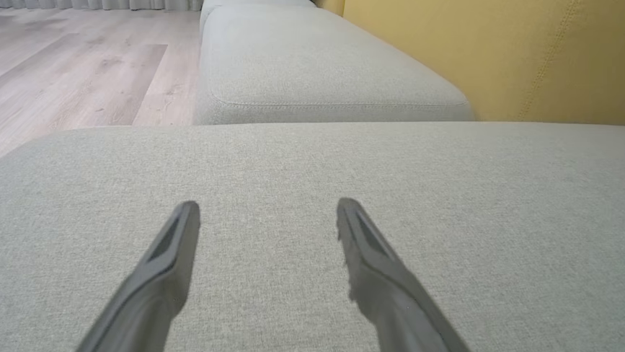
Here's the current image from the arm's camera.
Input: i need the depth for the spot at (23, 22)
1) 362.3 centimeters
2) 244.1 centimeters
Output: 2
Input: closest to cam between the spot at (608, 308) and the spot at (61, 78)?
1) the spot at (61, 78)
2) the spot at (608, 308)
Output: 2
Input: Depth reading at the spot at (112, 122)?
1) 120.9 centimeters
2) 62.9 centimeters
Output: 1
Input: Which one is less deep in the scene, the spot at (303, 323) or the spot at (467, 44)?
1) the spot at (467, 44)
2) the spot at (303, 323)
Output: 2
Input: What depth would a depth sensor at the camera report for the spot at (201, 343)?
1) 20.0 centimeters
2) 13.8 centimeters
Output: 1
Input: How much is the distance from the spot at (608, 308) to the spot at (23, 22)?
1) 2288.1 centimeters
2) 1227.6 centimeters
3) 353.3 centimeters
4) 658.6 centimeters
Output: 3
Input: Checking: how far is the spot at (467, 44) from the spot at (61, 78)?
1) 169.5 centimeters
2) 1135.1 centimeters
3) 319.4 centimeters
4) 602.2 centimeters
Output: 1
